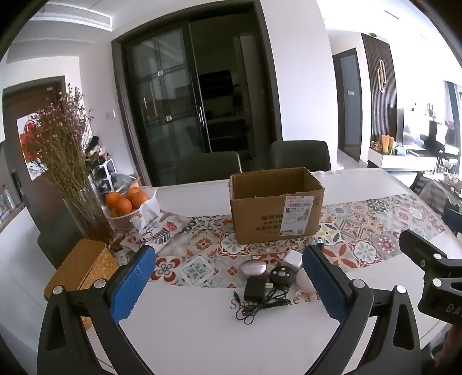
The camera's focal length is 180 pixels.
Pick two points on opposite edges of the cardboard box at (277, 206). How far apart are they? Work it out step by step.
Actual span ≈ 20.9 cm
Opposite edges: (273, 169), (282, 239)
Span in the image = √((282 - 273)² + (239 - 169)²) = 71 px
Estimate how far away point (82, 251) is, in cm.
38.9
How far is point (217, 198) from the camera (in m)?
0.74
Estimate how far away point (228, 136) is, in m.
2.42
